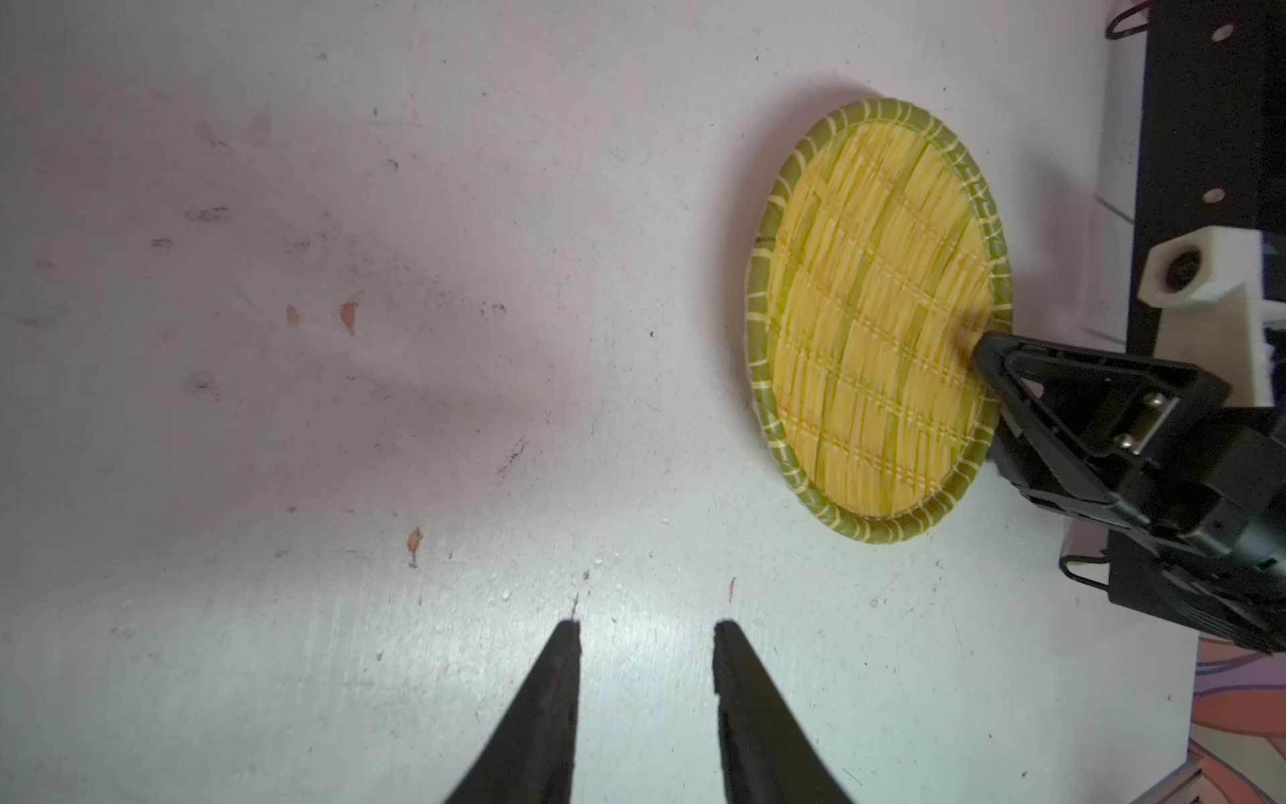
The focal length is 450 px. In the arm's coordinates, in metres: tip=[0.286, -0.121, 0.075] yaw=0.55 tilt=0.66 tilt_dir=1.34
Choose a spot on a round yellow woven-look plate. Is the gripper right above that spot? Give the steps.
Round yellow woven-look plate: at (877, 291)
Where the gripper would land: (554, 553)
Gap right in the picture ≈ 0.149 m
Gap up in the picture ≈ 0.094 m
Picture right, in the arm's axes = (cos(yaw), sin(yaw)) = (cos(0.55), sin(0.55)) = (0.853, 0.523)
Picture up, in the arm's axes = (-sin(yaw), cos(yaw)) = (-0.523, 0.853)
Move = gap right × picture right + gap up × picture up = 0.149 × (0.853, 0.523) + 0.094 × (-0.523, 0.853) = (0.078, 0.158) m
Goal = tip + move = (0.286, -0.121) + (0.078, 0.158) = (0.364, 0.037) m
Distance to move = √(0.078² + 0.158²) = 0.176 m
Lined up (within 0.02 m)? 0.176 ≥ 0.02, so no
